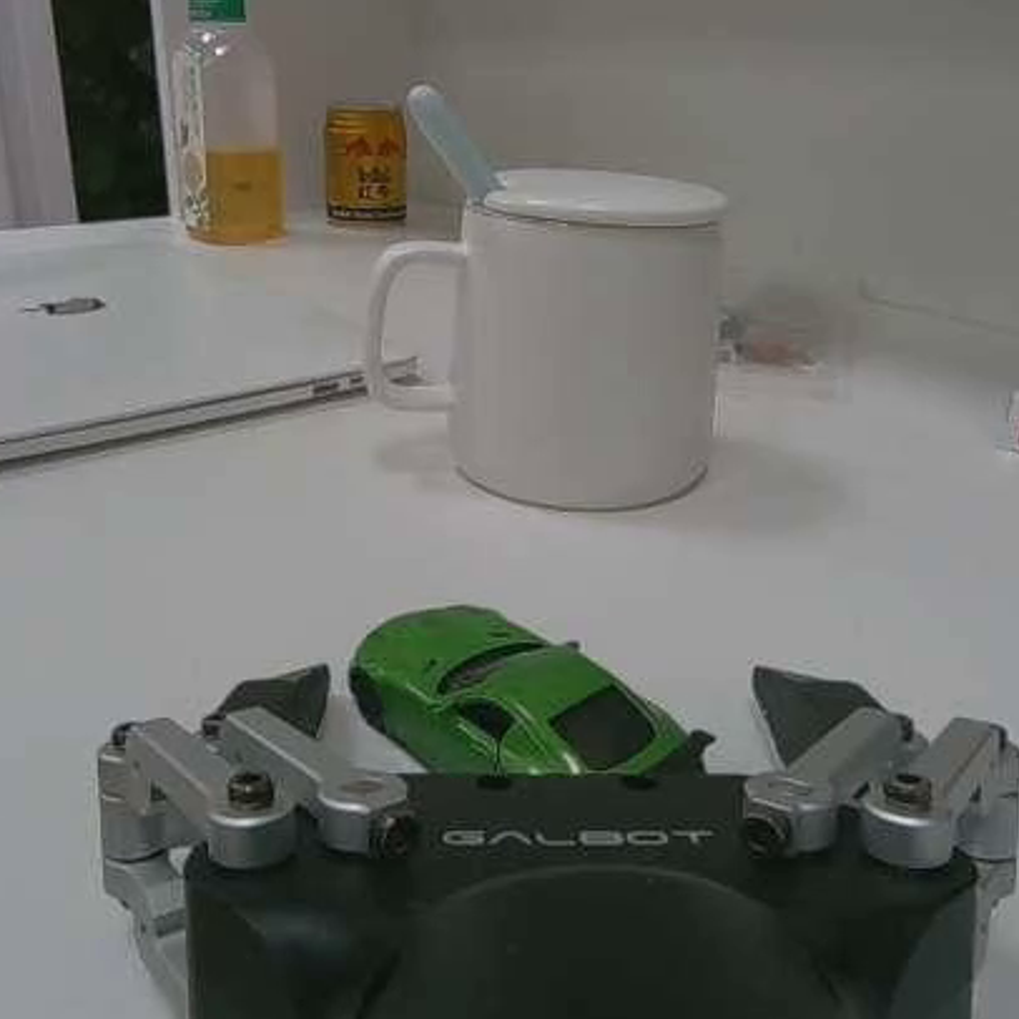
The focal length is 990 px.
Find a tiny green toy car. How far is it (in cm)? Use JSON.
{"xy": [513, 698], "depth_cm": 18.5}
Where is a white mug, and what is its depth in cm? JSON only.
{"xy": [583, 332], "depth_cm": 29.4}
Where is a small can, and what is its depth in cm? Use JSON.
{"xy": [365, 164], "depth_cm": 74.3}
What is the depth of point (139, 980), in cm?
15.3
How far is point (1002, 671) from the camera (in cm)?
23.9
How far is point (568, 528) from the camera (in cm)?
30.5
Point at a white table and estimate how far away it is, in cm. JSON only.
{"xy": [6, 608], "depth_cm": 25.0}
